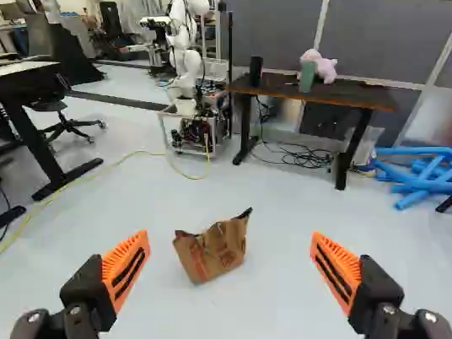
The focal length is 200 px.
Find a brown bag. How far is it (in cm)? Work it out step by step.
Position in the image: (212, 247)
Edge pixels: (179, 260), (245, 239)
Size in the image = √((245 - 179)² + (260 - 239)²) = 69 px
Physical size ≈ 32.2 cm
Distance from the camera = focal length × physical size / size in the image = 200 × 32.2 / 69 = 93.3 cm
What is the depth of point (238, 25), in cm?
172.2
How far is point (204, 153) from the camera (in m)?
1.755
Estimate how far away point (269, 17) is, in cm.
160.6
